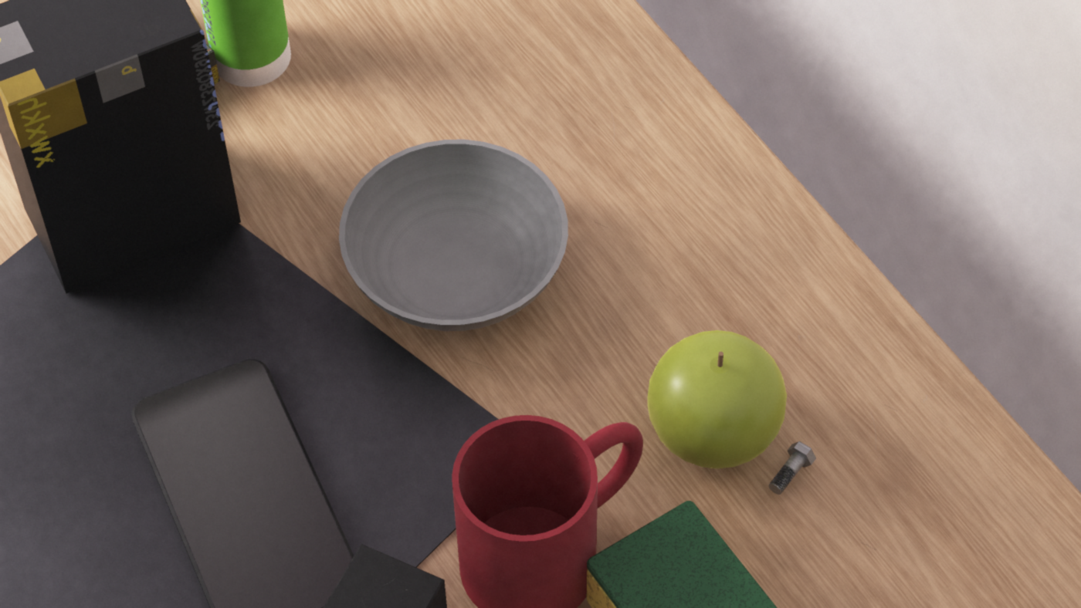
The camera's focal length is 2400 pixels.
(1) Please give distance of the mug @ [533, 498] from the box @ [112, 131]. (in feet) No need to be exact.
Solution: roughly 1 ft
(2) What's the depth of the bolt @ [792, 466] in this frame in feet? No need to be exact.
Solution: roughly 4 ft
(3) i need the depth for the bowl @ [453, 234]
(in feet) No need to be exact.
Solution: roughly 4 ft
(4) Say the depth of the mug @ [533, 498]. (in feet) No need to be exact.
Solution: roughly 4 ft
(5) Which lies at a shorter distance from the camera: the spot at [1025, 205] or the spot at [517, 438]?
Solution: the spot at [517, 438]
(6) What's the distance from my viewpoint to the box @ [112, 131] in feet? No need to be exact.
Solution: roughly 4 ft
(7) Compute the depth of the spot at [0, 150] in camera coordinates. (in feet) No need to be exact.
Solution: roughly 4 ft
